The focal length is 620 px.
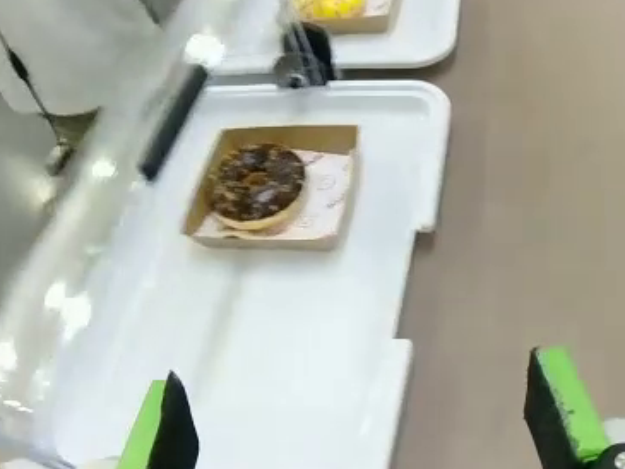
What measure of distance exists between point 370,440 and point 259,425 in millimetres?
87

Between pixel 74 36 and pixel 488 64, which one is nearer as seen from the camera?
pixel 488 64

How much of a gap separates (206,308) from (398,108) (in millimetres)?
266

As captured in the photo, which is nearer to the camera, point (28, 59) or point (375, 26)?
point (375, 26)

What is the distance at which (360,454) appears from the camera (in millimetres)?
397

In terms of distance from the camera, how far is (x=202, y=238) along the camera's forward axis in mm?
528

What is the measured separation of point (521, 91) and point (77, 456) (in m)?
0.527

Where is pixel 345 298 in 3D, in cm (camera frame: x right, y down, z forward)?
(2.6, 5.1, 48.9)

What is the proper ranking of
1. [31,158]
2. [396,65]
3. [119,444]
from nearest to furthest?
[119,444]
[396,65]
[31,158]

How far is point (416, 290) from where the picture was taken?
48.7 cm

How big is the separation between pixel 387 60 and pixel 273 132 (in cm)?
14.7

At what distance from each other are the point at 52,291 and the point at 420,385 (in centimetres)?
26.1

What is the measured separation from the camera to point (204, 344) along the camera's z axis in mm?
490

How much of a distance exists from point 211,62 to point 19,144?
212.0 cm

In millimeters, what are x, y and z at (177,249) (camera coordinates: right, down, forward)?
(-123, 14, 557)

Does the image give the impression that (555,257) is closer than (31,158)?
Yes

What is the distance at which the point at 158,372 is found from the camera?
0.482m

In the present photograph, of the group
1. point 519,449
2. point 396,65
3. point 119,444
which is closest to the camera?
point 519,449

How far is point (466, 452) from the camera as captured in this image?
40.1 cm

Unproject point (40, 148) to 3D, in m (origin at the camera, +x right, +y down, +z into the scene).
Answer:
(-1.028, -0.317, 2.176)

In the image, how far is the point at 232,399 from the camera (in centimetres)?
45.6

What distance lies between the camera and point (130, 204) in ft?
1.142

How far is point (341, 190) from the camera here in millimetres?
550
